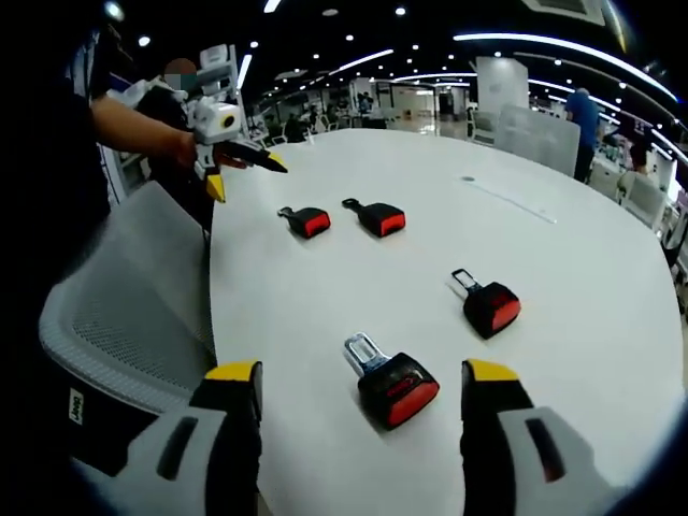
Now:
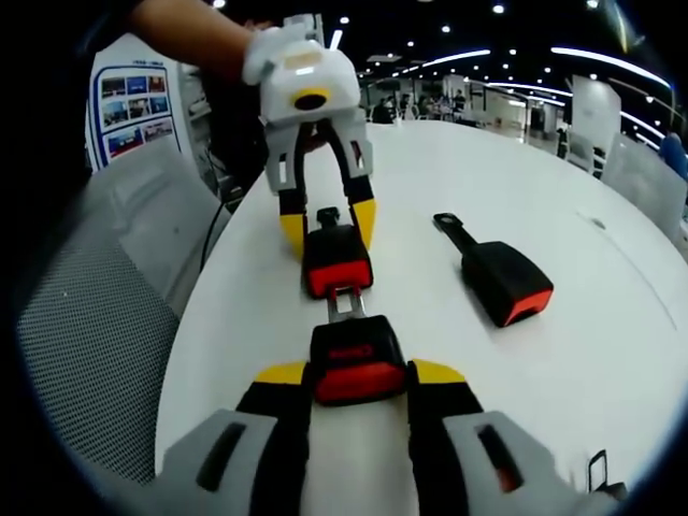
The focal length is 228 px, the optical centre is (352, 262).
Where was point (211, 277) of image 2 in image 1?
[218, 263]
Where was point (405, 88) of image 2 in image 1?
[313, 99]
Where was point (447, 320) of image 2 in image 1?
[353, 241]
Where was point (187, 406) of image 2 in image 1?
[234, 317]
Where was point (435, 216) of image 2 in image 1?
[343, 201]
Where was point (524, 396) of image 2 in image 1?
[400, 258]
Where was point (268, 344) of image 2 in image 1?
[271, 273]
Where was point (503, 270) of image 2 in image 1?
[374, 212]
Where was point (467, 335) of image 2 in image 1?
[364, 244]
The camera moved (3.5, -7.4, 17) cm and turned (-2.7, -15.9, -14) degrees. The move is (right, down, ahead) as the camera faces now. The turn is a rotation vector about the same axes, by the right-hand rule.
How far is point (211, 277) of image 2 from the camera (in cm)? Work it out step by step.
In image 1: (218, 263)
Lens distortion: too large to triangulate
Estimated depth: about 21.0 cm
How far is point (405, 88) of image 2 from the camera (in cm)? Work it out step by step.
In image 1: (313, 99)
Lens distortion: too large to triangulate
Estimated depth: about 442.3 cm
